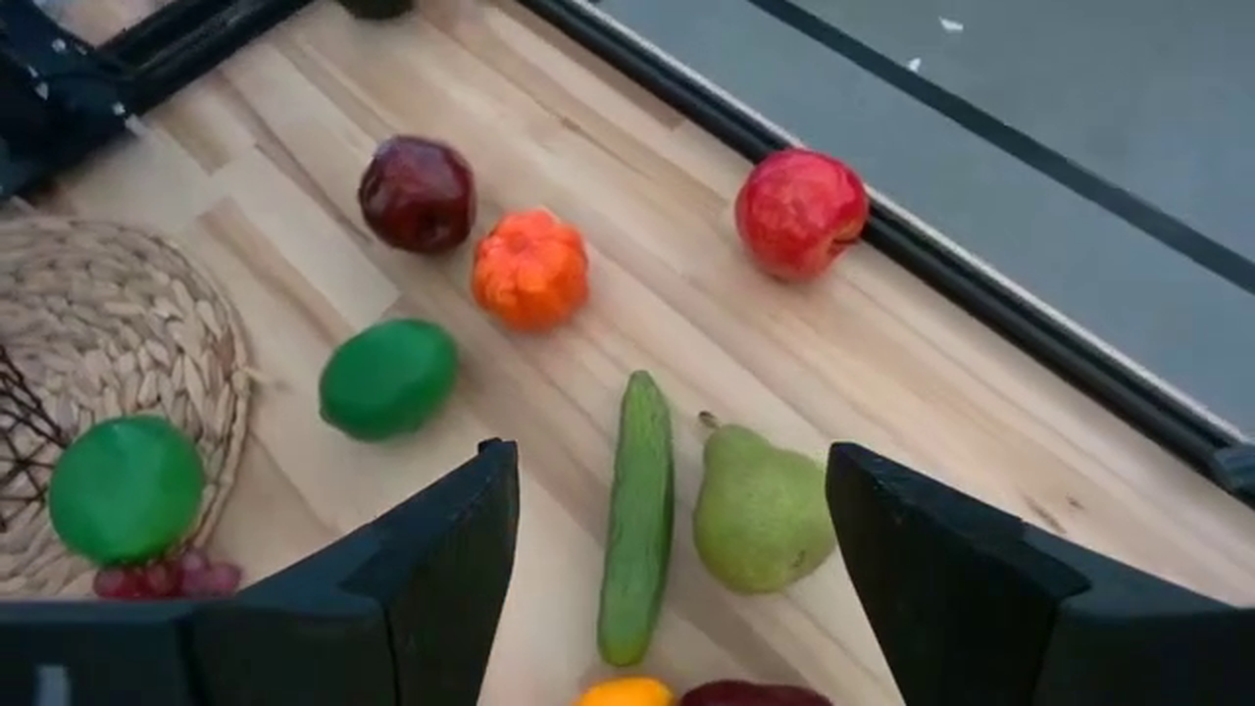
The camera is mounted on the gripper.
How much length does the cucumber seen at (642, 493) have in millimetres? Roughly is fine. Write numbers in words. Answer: One hundred fifty-six millimetres
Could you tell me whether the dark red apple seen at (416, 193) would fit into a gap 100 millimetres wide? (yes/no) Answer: Yes
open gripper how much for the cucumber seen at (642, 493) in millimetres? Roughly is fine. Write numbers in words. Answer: Thirty-four millimetres
